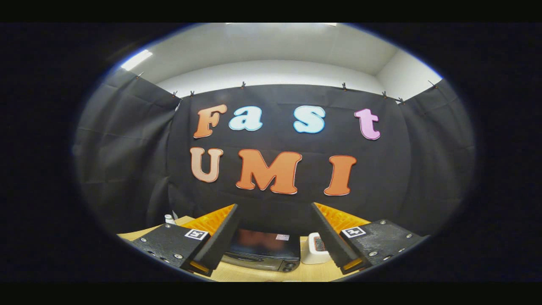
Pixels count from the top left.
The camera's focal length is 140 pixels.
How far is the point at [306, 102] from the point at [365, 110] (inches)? 16.8 inches
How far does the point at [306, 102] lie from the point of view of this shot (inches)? 32.1 inches
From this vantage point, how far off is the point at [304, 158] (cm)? 78.7 centimeters
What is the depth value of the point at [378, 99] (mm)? 751 millimeters
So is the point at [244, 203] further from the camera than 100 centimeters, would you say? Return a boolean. false
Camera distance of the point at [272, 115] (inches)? 32.8 inches
